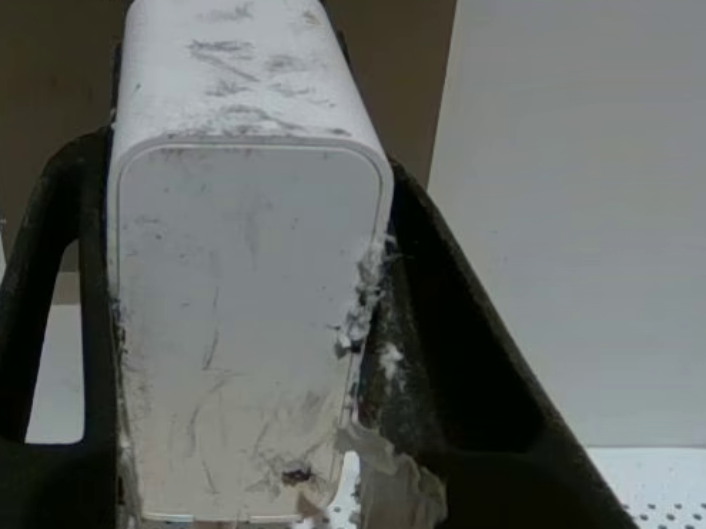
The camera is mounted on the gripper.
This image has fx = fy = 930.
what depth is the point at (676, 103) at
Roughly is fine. 20 cm
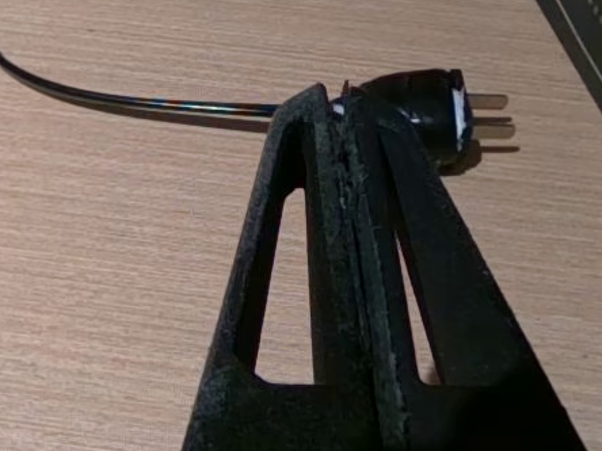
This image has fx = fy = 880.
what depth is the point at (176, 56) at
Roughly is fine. 32 cm
